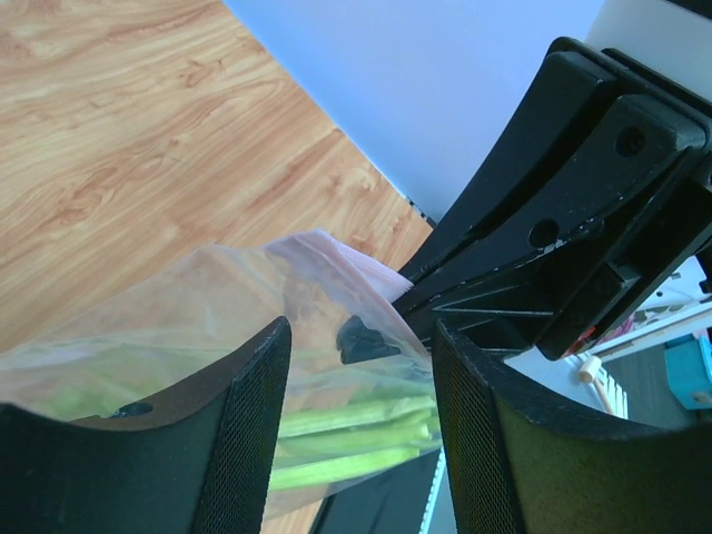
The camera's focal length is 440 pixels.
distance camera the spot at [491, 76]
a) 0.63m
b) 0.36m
a
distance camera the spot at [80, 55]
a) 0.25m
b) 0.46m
b
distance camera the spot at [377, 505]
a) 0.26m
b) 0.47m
b
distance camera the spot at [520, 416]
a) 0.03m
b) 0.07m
b
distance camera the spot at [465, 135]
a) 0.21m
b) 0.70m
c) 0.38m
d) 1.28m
b
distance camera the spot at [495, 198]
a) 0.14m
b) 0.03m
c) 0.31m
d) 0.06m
a
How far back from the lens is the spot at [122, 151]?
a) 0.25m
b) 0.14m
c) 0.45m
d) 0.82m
c
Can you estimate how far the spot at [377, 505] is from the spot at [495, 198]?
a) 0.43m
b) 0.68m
a
